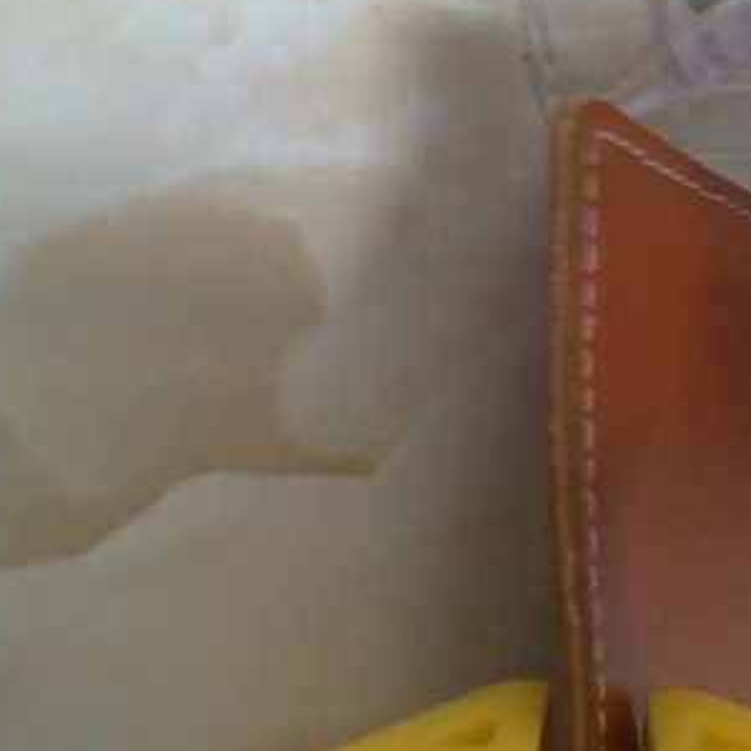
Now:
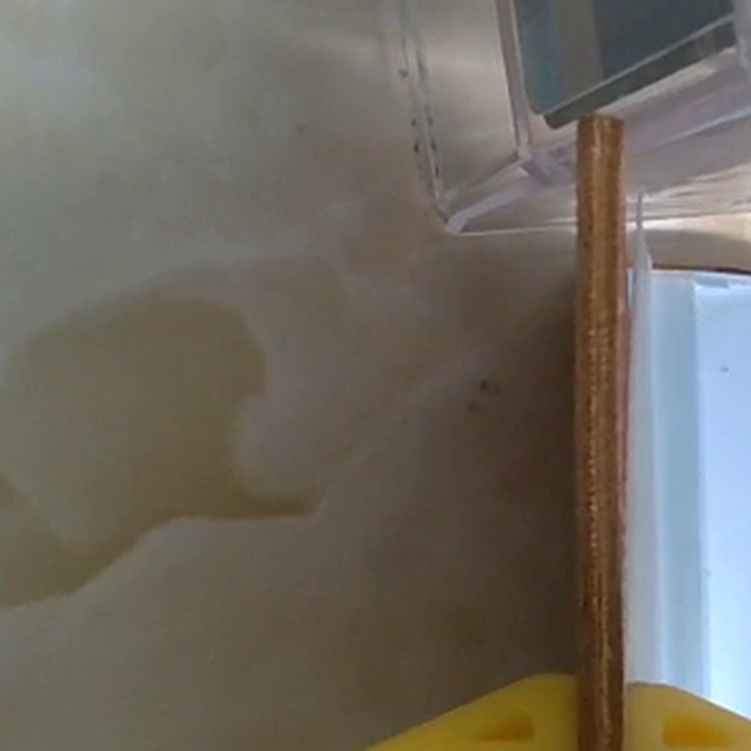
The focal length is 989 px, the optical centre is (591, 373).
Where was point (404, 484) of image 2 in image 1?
[489, 445]
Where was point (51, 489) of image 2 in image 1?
[55, 429]
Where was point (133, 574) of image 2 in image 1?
[155, 537]
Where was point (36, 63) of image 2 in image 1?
out of view
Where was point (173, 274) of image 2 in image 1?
[215, 175]
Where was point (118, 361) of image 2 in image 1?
[144, 278]
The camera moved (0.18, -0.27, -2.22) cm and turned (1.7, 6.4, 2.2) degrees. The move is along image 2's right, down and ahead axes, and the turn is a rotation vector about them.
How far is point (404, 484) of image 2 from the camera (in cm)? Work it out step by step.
In image 1: (489, 445)
Lens distortion: small
Without the rotation = (489, 445) rotated by (-1.7, -6.4, -2.2) degrees = (379, 482)
Shift in x = 379 − 404 = -25 px
Pixels from centre = 379 − 591 = -212 px
Depth = (focal length × move right − pixels from centre × move ahead) ÷ shift = (989 × 0.18 − (-212) × (-2.22)) ÷ (-25) = (178.02 − 470.64) ÷ (-25) = -292.62 ÷ (-25) = 11.7 cm
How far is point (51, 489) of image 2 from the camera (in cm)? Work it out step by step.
In image 1: (55, 429)
Lens distortion: small
Without the rotation = (55, 429) rotated by (-1.7, -6.4, -2.2) degrees = (-96, 488)
Shift in x = -96 − 51 = -147 px
Pixels from centre = -96 − 591 = -687 px
Depth = (focal length × move right − pixels from centre × move ahead) ÷ shift = (989 × 0.18 − (-687) × (-2.22)) ÷ (-147) = (178.02 − 1525.14) ÷ (-147) = -1347.12 ÷ (-147) = 9.2 cm
